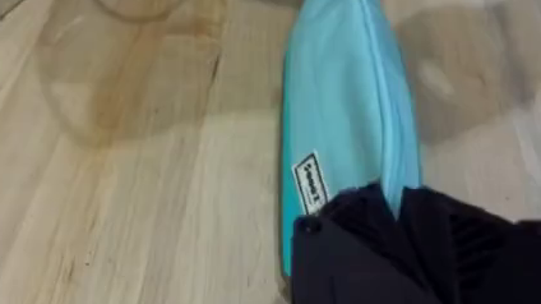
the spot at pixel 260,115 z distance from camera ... 33.1 centimeters
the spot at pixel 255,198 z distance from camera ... 29.2 centimeters
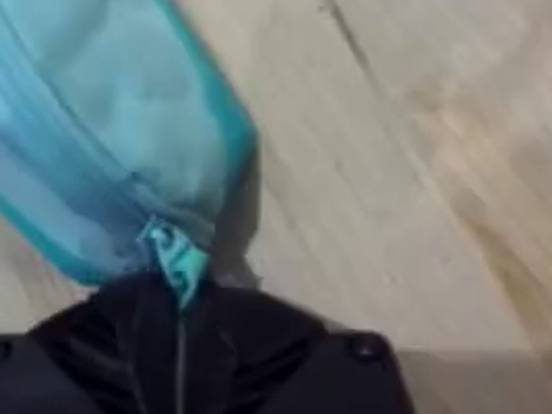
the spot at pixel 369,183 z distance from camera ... 23.8 centimeters
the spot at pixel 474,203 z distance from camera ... 23.3 centimeters
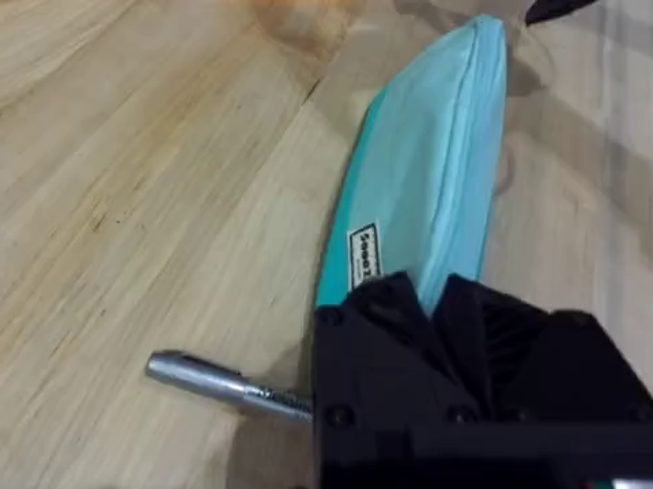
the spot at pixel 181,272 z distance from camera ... 24.9 centimeters
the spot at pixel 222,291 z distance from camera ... 25.1 centimeters
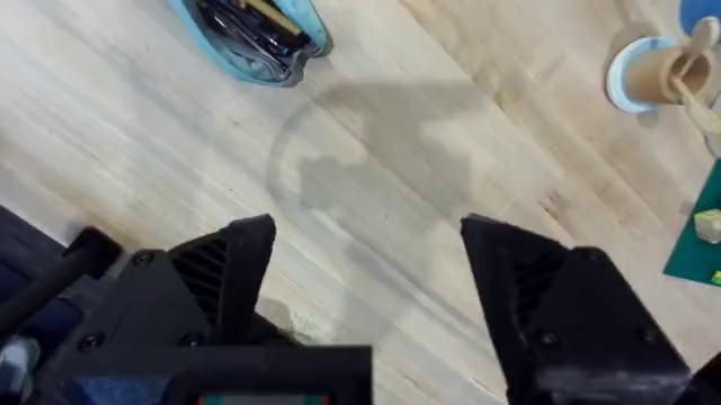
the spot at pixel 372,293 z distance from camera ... 51.9 centimeters
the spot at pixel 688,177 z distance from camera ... 51.7 centimeters
